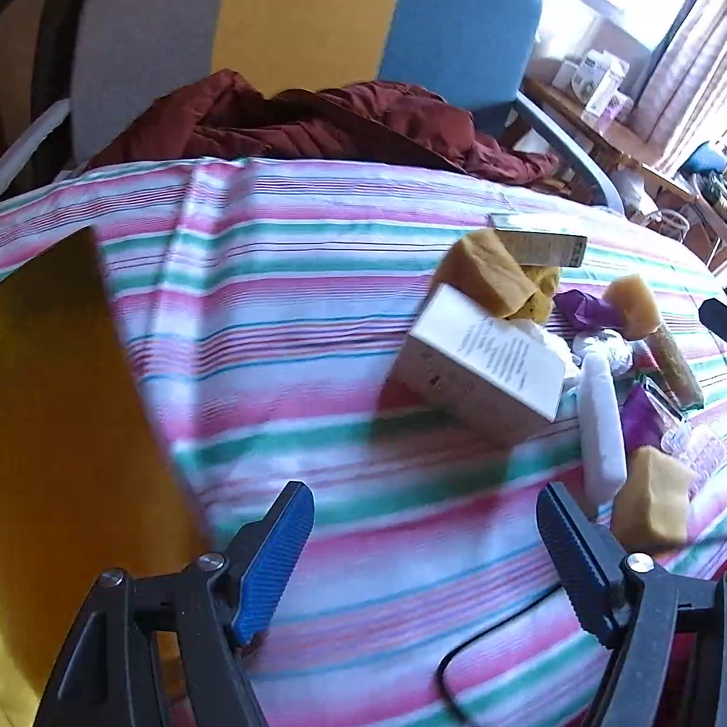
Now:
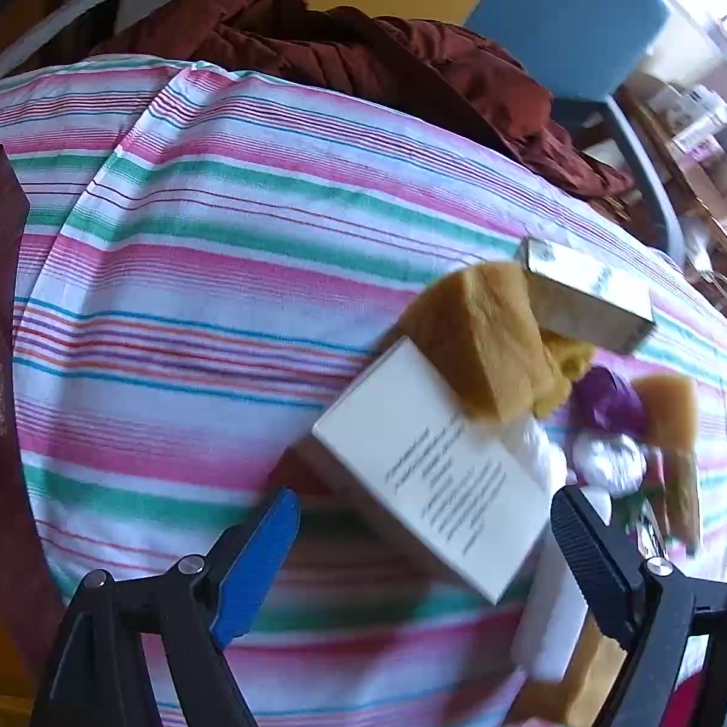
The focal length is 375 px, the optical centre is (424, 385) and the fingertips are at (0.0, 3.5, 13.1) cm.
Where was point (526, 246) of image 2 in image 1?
[490, 219]
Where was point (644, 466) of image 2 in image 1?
[628, 344]
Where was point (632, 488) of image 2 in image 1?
[627, 363]
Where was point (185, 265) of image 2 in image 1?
[275, 289]
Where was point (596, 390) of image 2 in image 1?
[572, 303]
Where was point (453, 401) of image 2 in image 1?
[481, 309]
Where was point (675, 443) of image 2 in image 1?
[646, 324]
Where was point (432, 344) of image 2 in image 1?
[458, 282]
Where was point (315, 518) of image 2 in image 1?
[418, 418]
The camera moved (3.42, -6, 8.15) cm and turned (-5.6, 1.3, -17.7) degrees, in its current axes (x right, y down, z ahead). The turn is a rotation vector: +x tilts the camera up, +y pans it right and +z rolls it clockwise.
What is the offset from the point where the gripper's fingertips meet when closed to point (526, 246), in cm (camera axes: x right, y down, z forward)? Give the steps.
Same point in image 1: (490, 219)
Lens distortion: too large to triangulate
Depth by eye ≈ 14.7 cm
Right of the camera ≈ 4.3 cm
Down from the camera ≈ -5.9 cm
Offset = (right, down, depth) - fingertips = (4.3, -5.9, 14.7) - (0.0, 3.5, 13.1) = (4.3, -9.4, 1.6) cm
Between the fingers? no
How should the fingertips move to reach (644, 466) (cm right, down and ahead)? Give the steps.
Same point in image 1: (628, 344)
Lens distortion: too large to triangulate
Depth by eye ≈ 20.8 cm
Right of the camera ≈ 14.3 cm
Down from the camera ≈ 5.3 cm
Offset = (right, down, depth) - fingertips = (14.3, 5.3, 20.8) - (0.0, 3.5, 13.1) = (14.3, 1.8, 7.7) cm
Between the fingers? no
